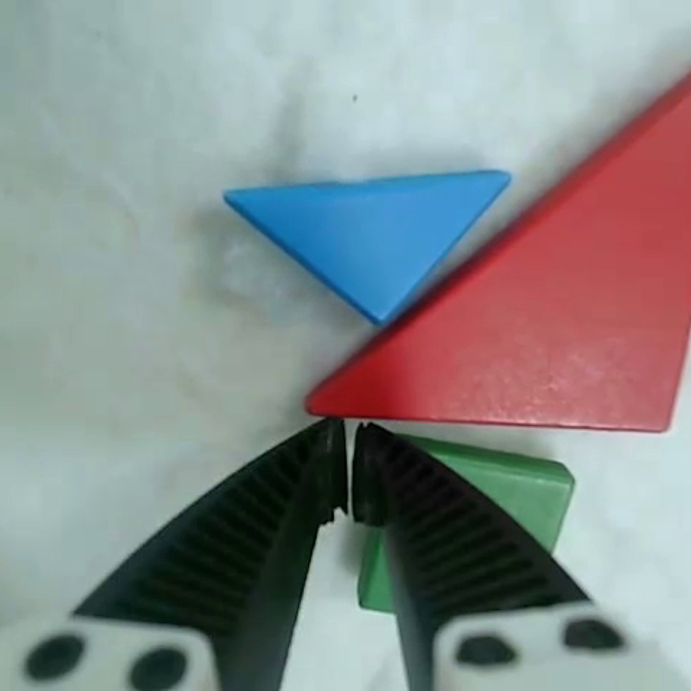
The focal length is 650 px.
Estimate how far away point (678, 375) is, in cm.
12.3
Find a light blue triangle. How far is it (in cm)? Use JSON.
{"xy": [362, 232], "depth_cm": 10.9}
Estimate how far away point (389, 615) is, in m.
0.143
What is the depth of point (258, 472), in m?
0.109
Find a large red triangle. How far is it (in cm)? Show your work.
Position in the image: (577, 318)
Endpoints: (519, 216), (674, 400)
Size in the image = √((674 − 519)² + (400 − 216)²) = 241 px
True size ≈ 4.6 cm
Depth = focal length × true size / size in the image = 650 × 4.6 / 241 = 12.4 cm
